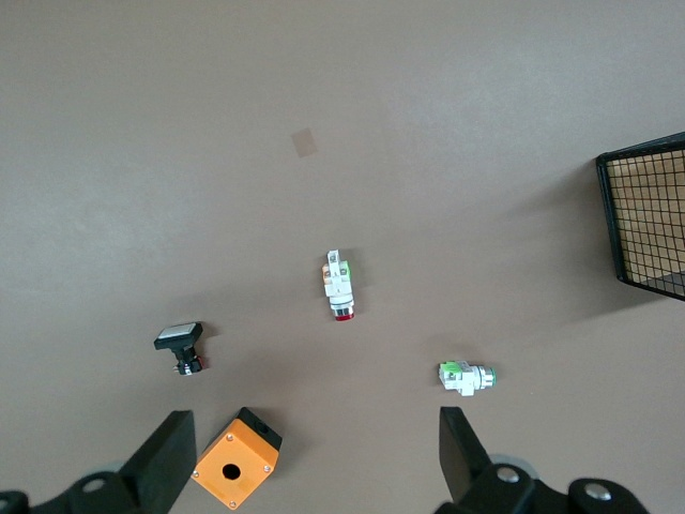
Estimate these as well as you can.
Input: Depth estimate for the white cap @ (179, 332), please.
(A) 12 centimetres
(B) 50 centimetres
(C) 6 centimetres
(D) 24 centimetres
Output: B
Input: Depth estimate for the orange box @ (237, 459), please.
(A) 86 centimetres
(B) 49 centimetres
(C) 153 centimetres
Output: B
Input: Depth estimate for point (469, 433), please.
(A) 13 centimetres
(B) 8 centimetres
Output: A
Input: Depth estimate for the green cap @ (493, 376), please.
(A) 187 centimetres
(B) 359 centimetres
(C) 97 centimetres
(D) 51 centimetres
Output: D
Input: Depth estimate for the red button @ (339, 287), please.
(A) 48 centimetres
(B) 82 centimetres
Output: A
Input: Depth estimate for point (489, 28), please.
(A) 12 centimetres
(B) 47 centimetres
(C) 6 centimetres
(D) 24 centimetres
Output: B
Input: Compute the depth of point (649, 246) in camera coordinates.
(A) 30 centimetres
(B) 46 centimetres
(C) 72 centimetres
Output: B
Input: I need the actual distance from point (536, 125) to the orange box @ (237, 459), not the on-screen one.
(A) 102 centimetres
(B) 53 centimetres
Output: B
